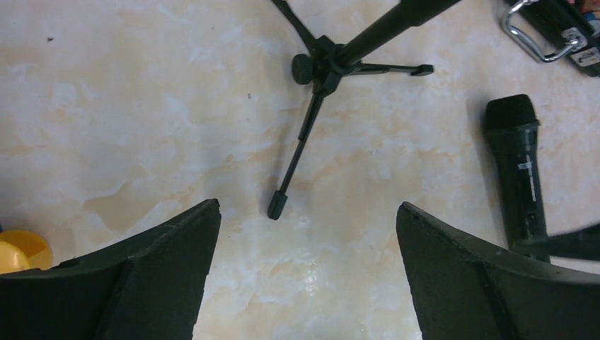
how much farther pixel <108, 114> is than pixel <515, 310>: 0.138 metres
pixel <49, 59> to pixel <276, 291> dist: 0.222 metres
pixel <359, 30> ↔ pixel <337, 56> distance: 0.087 metres
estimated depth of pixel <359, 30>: 0.281 metres
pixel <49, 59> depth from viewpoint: 0.190 metres
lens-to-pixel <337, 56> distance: 0.215 metres
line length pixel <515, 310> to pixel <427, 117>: 0.273 metres
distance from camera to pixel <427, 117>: 0.311 metres
